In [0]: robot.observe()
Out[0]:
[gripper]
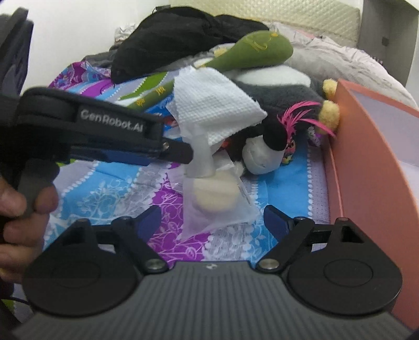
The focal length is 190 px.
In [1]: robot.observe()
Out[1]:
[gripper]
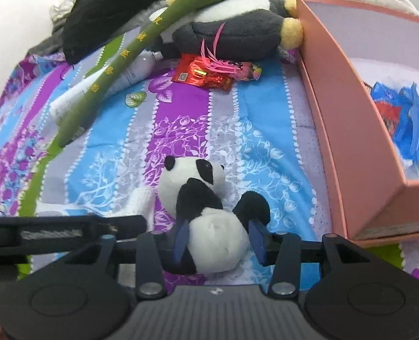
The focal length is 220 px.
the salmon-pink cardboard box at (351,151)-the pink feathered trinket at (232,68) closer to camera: The salmon-pink cardboard box
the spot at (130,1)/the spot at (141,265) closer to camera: The spot at (141,265)
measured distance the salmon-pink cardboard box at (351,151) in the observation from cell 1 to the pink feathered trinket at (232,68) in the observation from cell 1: 22.6 centimetres
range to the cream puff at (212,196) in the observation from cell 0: 19.6 centimetres
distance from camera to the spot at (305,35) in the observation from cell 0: 86.7 centimetres
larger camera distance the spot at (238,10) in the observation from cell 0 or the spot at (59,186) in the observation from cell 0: The spot at (238,10) in the observation from cell 0
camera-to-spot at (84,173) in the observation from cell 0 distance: 24.9 centimetres
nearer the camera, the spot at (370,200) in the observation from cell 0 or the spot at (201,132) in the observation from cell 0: The spot at (370,200) in the observation from cell 0
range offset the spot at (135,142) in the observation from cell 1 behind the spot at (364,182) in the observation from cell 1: 17.2 centimetres
